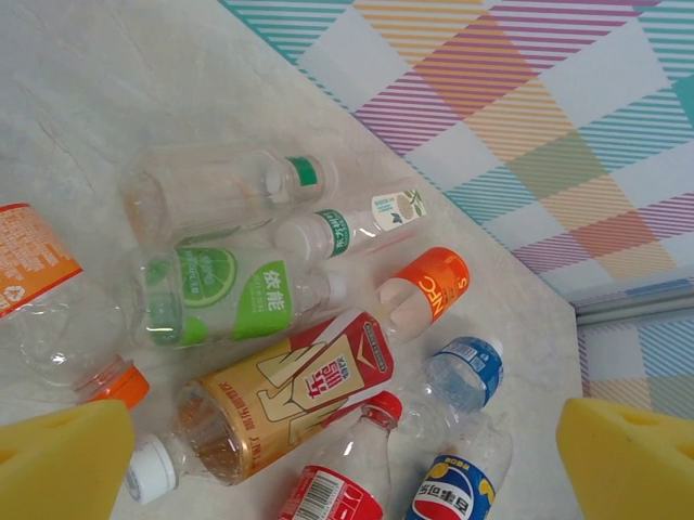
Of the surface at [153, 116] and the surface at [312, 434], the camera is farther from the surface at [153, 116].
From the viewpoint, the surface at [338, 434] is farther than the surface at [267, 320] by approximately eight centimetres.
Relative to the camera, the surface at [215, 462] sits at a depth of twenty-three centimetres.
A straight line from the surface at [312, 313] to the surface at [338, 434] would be eleven centimetres long.
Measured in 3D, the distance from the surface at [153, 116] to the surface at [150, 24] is eight centimetres.
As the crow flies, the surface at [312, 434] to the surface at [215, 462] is six centimetres.
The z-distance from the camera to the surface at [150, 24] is thirty-three centimetres.
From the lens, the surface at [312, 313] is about thirty centimetres away.
